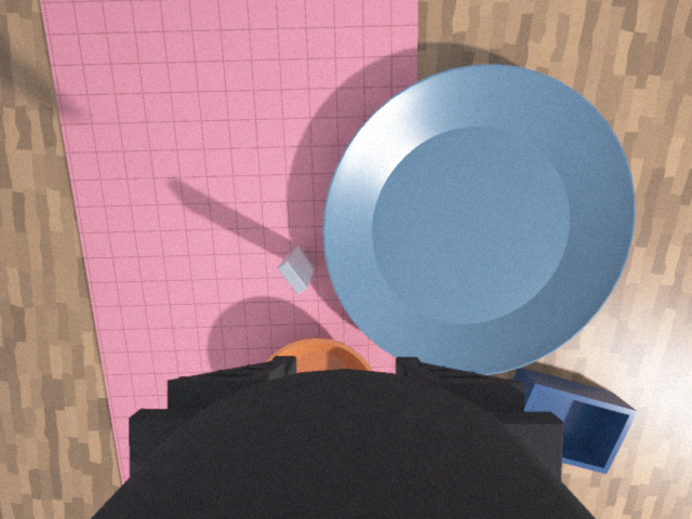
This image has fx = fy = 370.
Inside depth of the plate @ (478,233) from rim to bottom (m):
0.017 m
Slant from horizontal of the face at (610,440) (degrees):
89 deg
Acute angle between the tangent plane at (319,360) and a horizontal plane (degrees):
0 deg
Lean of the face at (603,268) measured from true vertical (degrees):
63 deg
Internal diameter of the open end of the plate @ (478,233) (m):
0.214 m
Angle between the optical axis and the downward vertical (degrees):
11 deg
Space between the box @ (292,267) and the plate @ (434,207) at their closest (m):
0.011 m
